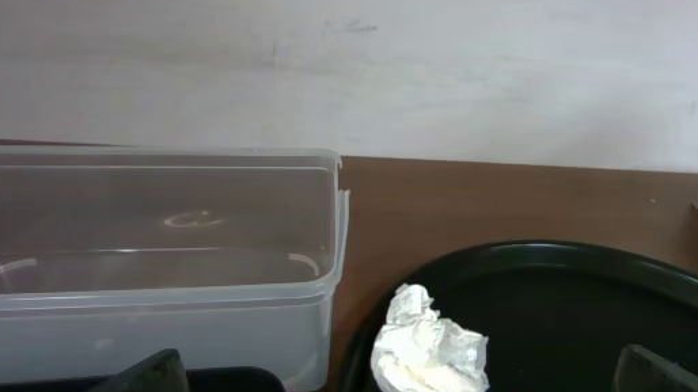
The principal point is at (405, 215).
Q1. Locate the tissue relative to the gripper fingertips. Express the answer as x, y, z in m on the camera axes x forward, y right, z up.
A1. (0.192, 0.014, -0.056)

